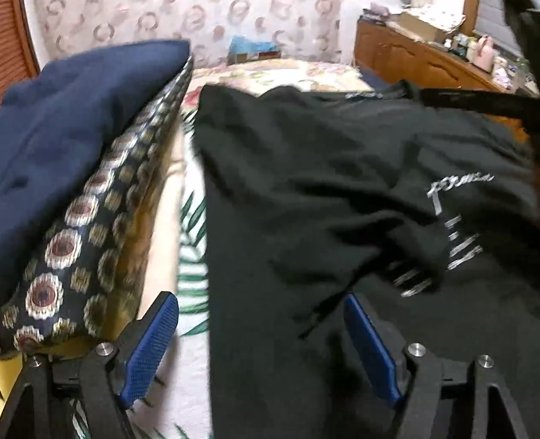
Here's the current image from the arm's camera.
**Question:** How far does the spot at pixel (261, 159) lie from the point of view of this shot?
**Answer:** about 194 millimeters

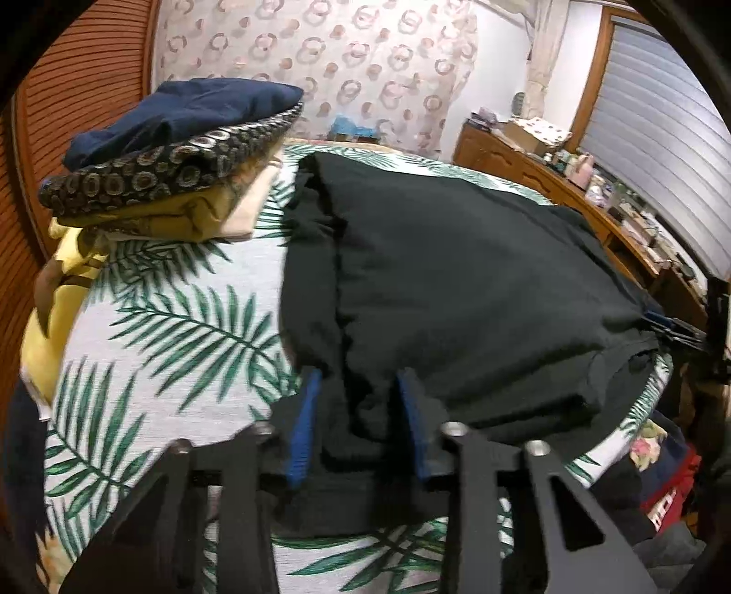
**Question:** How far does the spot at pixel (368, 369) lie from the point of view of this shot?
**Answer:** about 127 millimeters

